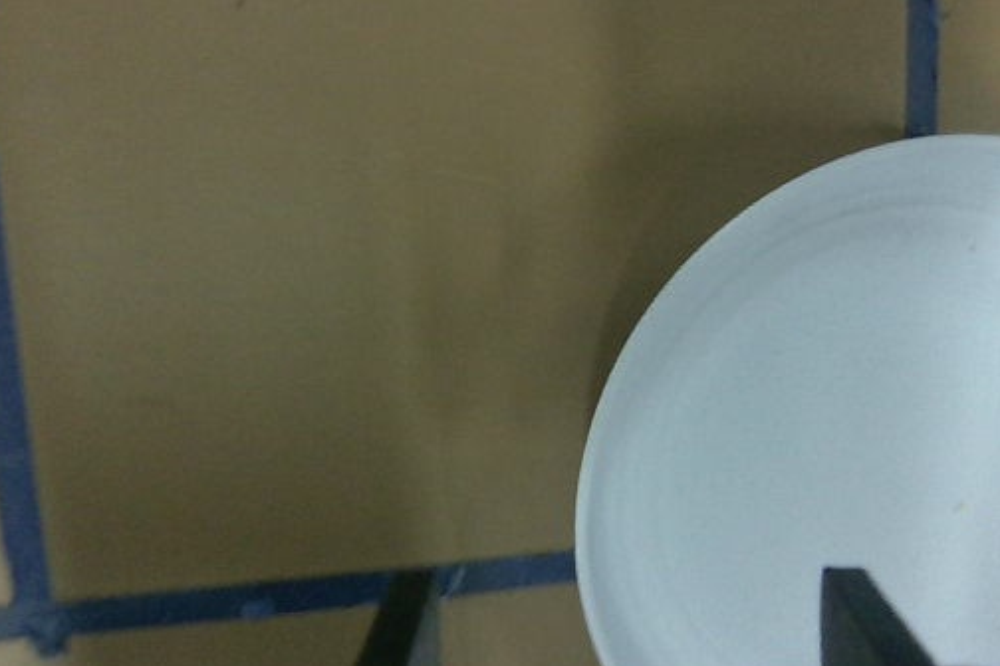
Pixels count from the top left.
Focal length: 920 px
Prompt: From the wrist camera, does the plate near (x=907, y=375) show up left or right of the gripper?
Response: right

Prompt: gripper pushed 30 centimetres where it points... still short of the plate near (x=907, y=375)?
Response: no

